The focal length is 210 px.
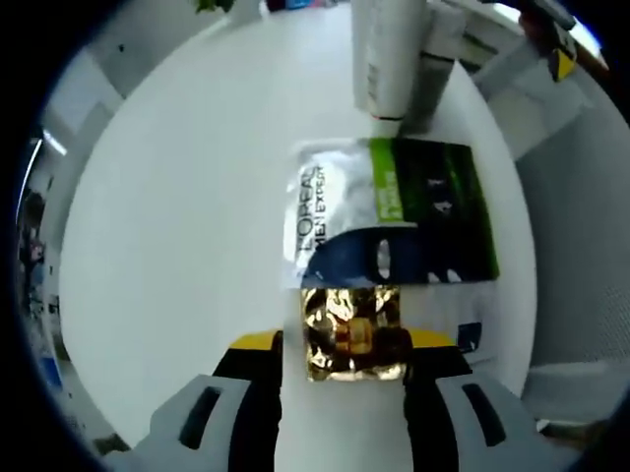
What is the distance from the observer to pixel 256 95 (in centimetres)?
19.0

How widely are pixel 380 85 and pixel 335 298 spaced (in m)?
0.139

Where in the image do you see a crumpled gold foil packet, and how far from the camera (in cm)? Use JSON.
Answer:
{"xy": [352, 332], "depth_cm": 12.4}

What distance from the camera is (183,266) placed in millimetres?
143

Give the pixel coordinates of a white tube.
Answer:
(387, 55)

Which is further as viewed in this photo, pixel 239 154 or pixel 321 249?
pixel 239 154

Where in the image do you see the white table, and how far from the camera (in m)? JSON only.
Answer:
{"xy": [177, 246], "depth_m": 0.148}

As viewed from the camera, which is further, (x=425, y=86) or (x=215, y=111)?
(x=215, y=111)

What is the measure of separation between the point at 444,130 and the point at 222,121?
0.774ft

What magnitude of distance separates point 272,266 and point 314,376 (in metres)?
0.080

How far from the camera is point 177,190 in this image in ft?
0.538

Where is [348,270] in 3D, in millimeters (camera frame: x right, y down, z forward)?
(8, 18, 132)

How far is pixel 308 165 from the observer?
0.507 feet

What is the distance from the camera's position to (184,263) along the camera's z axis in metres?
0.144

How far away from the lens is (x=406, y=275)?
5.05 inches

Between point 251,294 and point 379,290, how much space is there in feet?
0.285

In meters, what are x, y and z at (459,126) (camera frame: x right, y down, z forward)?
(0.125, -0.117, 0.161)

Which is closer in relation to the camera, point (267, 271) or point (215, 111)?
point (267, 271)

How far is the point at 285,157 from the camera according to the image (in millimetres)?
160

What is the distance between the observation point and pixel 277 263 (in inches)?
5.45

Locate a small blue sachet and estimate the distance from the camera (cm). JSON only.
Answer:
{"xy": [469, 336], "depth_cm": 11.5}
